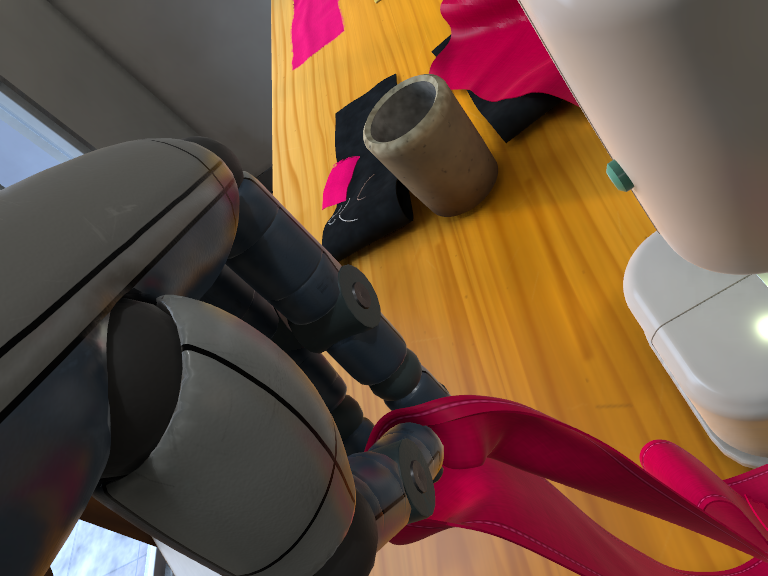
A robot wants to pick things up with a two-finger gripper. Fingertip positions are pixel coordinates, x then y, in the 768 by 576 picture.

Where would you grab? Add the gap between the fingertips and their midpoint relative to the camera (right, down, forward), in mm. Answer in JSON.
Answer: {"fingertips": [[378, 176], [470, 97]], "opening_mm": 90, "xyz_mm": [30, -113, 516]}

